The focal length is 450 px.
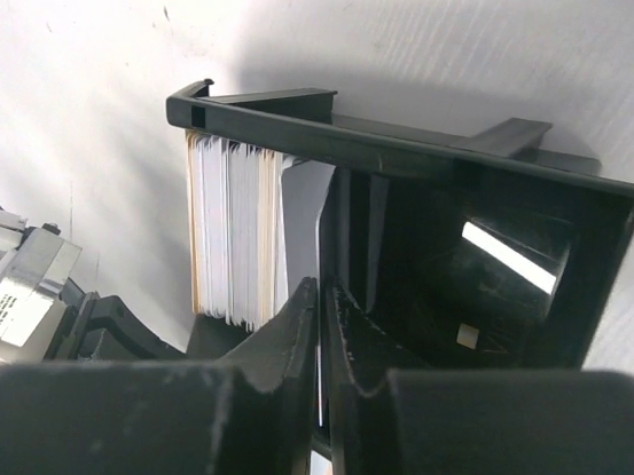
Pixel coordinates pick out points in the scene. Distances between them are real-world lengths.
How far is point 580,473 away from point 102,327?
26.1 centimetres

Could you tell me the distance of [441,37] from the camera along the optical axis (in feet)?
0.55

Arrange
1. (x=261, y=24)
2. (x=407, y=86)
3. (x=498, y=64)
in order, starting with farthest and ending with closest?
(x=261, y=24) → (x=407, y=86) → (x=498, y=64)

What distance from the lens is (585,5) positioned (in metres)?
0.14

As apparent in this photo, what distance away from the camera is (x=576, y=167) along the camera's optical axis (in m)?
0.14

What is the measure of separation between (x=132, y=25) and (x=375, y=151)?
0.22 metres

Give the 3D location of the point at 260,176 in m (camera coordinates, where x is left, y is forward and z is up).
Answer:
(0.021, 0.167, 0.023)

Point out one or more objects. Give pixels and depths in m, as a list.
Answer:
- pale grey card (302, 210): 0.158 m
- thin black inner wall (342, 221): 0.163 m

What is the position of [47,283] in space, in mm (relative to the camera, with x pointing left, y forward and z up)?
(123, 208, -21)

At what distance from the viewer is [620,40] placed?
13.7 centimetres

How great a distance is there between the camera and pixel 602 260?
9.1 centimetres

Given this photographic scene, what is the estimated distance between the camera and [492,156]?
99 millimetres

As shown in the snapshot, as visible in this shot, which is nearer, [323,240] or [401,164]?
[401,164]

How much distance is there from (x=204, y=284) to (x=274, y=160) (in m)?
0.07

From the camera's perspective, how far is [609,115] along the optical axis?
14.5 centimetres

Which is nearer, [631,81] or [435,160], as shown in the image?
[435,160]

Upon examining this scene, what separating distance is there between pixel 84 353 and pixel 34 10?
0.813 feet

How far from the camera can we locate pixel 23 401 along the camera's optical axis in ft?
0.11
